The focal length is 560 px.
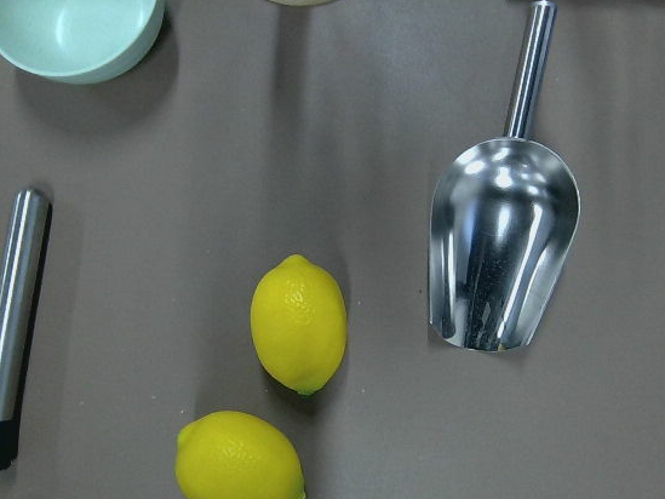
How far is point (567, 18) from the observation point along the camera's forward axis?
425mm

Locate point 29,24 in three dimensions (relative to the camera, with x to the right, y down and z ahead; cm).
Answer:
(-23.2, -17.3, 43.7)

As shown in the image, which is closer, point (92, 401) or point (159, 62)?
point (92, 401)

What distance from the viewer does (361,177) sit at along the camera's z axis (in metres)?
0.425

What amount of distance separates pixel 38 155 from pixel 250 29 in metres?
0.196

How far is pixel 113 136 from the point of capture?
17.63 inches

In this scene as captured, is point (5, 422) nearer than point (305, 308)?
No

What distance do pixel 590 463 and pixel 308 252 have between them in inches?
9.83

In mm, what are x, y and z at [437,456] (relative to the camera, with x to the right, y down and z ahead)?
(75, 147, 395)

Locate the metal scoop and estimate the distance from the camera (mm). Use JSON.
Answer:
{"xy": [504, 258], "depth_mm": 379}

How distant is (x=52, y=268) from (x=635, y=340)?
1.433 feet

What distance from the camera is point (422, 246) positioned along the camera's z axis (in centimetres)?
41.5

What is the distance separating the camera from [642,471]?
0.381 metres

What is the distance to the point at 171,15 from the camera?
0.456m

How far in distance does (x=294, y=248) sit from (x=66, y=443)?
22.4 cm

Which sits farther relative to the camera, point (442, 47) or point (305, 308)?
point (442, 47)

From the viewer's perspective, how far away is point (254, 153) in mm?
435

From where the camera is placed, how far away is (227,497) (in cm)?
35.0
